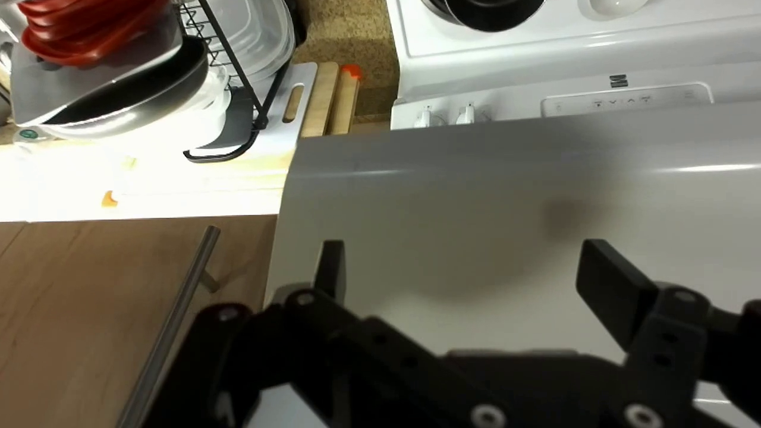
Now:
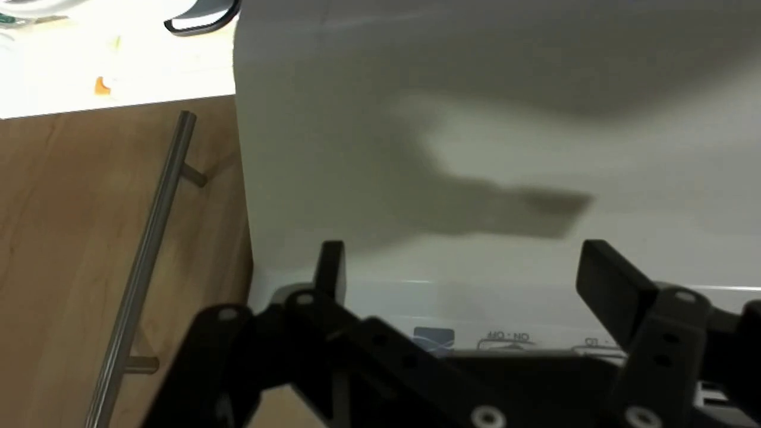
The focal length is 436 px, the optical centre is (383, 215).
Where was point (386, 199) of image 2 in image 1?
[387, 307]
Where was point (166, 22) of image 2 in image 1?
[185, 151]
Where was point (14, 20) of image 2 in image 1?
[37, 136]
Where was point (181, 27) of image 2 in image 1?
[197, 155]
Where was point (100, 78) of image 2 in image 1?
[109, 192]
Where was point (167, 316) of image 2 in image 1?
hidden
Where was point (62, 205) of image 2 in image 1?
[75, 303]
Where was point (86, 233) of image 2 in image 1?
[94, 330]
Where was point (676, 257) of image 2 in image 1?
hidden
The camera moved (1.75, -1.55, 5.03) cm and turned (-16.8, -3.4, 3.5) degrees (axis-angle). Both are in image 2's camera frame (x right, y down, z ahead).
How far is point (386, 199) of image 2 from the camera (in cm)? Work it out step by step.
Match in image 1: (387, 307)
Lens distortion: small
Without the rotation = (387, 307) rotated by (16.8, 3.4, -3.5) degrees = (414, 177)
Disparity in x = 414 - 386 = 28 px
Pixels from centre = 414 - 383 = 31 px
Depth = (focal length * move right - pixels from centre * move ahead) / disparity = (436 * 1.75 - 31 * 5.03) / 28 = (763 - 155.93) / 28 = 607.07 / 28 = 21.7 cm
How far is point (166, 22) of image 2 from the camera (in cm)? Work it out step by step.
Match in image 1: (185, 151)
Lens distortion: small
Without the rotation = (185, 151) rotated by (16.8, 3.4, -3.5) degrees = (192, 27)
Disparity in x = 192 - 166 = 26 px
Pixels from centre = 192 - 383 = -191 px
Depth = (focal length * move right - pixels from centre * move ahead) / disparity = (436 * 1.75 - (-191) * 5.03) / 26 = (763 - (-960.73)) / 26 = 1723.73 / 26 = 66.3 cm
